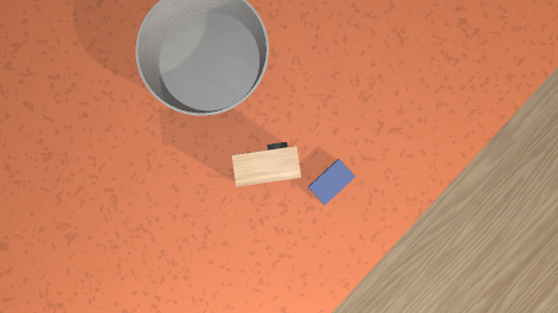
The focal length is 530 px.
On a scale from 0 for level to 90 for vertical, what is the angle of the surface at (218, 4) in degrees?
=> 79°
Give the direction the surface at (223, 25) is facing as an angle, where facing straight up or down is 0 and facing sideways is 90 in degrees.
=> 0°
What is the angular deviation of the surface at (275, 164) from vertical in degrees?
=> 90°
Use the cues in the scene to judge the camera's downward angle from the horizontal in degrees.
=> 87°
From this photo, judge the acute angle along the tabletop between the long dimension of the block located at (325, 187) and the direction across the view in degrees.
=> 42°
